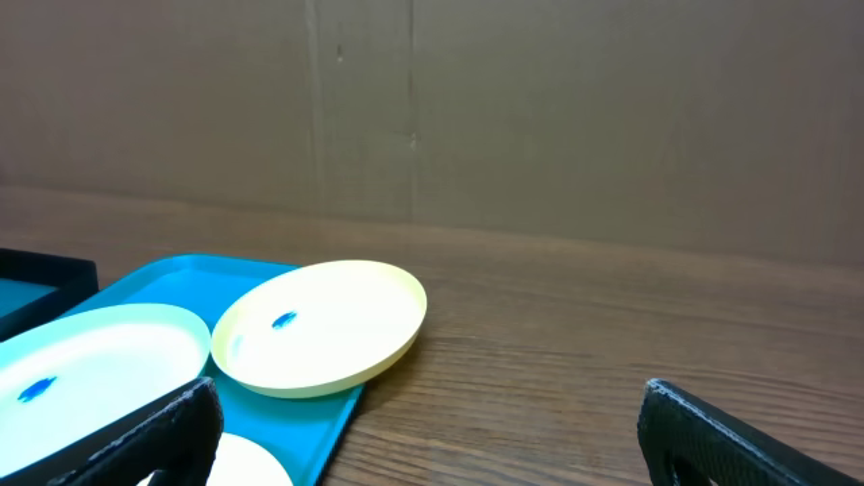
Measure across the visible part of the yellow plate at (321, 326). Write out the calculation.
Physical size ≈ 17.7 cm
Edge pixels: (216, 364), (424, 295)
Apparent size = √((424 - 216)² + (364 - 295)²) = 219 px
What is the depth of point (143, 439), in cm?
7.0
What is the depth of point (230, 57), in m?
0.62
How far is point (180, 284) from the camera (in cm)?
48.0
